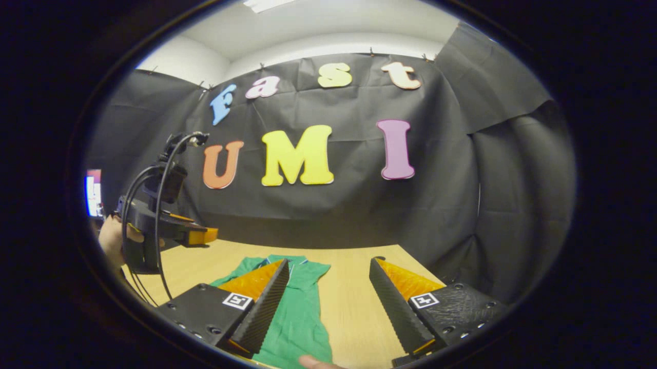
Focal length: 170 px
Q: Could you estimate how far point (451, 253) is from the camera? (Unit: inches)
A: It's 24.0 in away.
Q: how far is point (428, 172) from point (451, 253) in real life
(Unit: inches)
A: That's roughly 19.4 in.
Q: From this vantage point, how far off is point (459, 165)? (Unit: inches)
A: It's 25.1 in away.
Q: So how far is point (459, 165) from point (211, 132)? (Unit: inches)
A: It comes to 60.0 in.
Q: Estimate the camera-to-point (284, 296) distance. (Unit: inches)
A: 14.5 in.
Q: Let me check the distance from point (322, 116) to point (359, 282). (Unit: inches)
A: Straight line: 33.9 in.
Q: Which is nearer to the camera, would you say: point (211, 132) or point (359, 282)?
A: Point (359, 282) is nearer.
